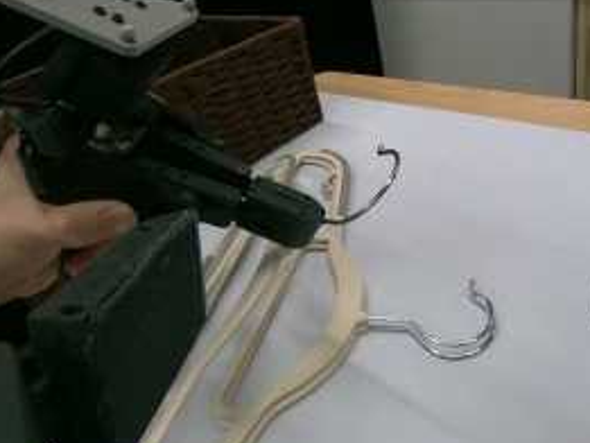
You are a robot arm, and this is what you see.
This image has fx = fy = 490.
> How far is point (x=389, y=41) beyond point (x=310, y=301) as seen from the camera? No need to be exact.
1420 millimetres
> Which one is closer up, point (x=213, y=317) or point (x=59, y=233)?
point (x=59, y=233)
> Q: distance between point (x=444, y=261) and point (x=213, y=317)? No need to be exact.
168 millimetres
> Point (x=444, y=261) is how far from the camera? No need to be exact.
334 millimetres
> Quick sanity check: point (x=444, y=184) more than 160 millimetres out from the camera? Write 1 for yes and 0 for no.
1
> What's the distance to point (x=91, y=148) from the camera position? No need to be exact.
219 millimetres
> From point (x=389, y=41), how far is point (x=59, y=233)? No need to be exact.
1733 millimetres
